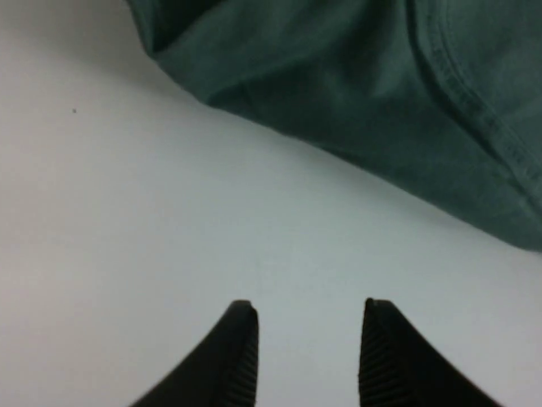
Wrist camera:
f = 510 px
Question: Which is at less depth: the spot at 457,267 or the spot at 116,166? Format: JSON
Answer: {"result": "spot at 116,166"}

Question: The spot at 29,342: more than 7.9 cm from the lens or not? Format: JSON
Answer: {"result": true}

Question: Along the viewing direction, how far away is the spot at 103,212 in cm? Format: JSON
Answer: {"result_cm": 15.2}

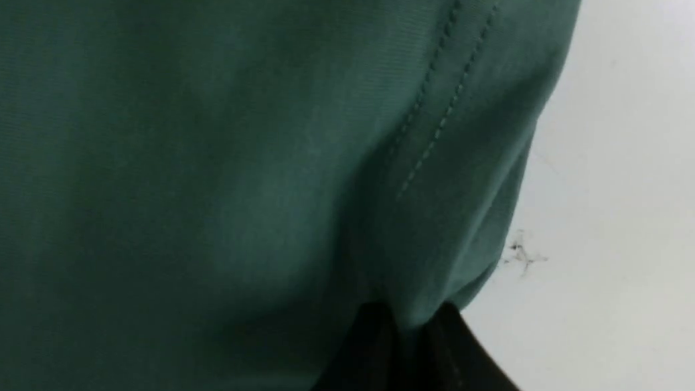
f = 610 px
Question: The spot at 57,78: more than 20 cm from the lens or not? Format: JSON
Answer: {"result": false}

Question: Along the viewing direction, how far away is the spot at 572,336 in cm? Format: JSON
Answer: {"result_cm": 16.3}

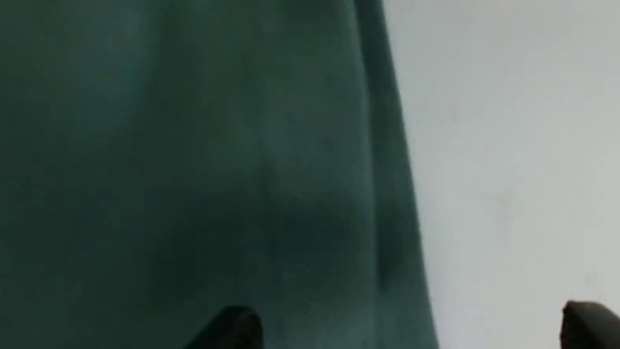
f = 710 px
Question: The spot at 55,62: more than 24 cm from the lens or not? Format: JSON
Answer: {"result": false}

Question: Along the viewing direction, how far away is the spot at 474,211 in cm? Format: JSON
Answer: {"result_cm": 16.0}

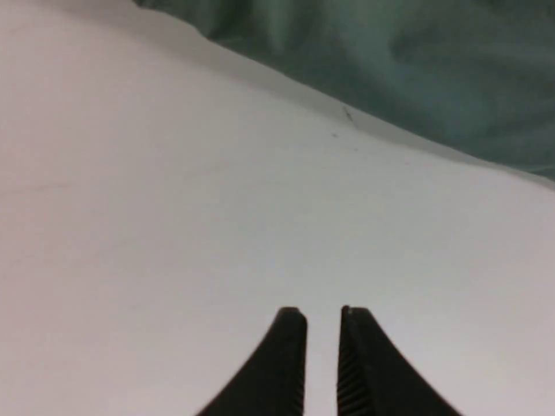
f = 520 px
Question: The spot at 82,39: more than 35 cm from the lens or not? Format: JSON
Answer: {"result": false}

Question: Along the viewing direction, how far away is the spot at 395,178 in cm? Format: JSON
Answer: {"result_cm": 27.6}

